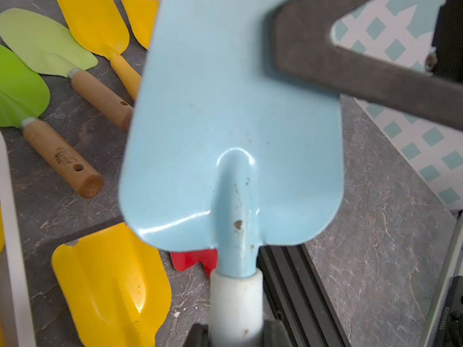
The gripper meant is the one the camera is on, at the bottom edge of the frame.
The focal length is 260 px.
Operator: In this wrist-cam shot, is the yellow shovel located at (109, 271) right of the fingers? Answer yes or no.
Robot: No.
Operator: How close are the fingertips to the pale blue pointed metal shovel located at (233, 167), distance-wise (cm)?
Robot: ~6.0 cm.
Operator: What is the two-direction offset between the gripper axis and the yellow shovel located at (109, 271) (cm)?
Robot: Left by 9.4 cm, then down by 5.1 cm.
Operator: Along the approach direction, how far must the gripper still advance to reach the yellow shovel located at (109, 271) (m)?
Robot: ~0.088 m.
